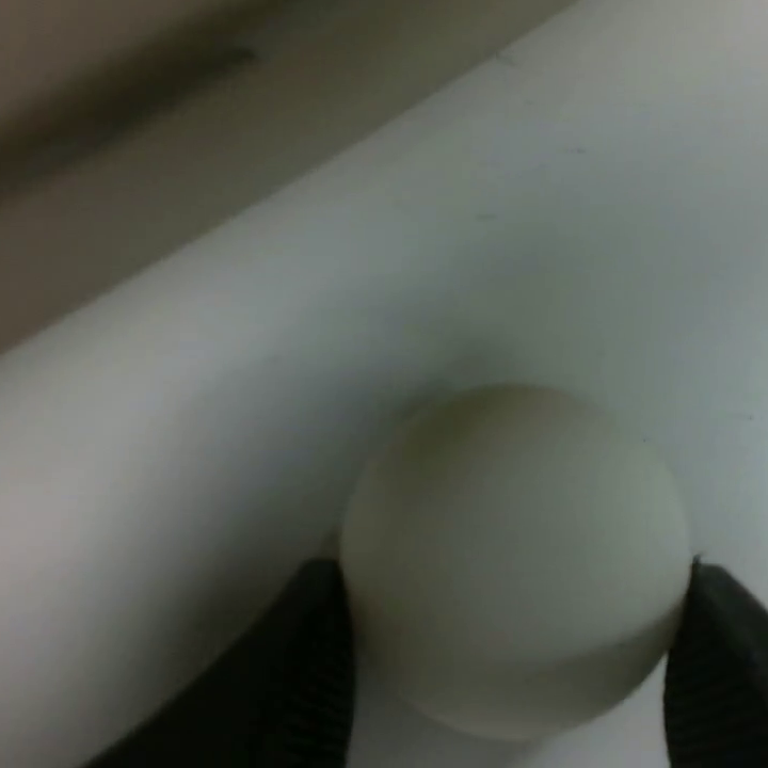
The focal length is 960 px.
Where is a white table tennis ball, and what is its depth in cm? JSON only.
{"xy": [517, 550], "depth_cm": 9.9}
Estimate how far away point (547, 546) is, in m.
0.10
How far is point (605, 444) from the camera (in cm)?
10.7
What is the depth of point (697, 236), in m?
0.16
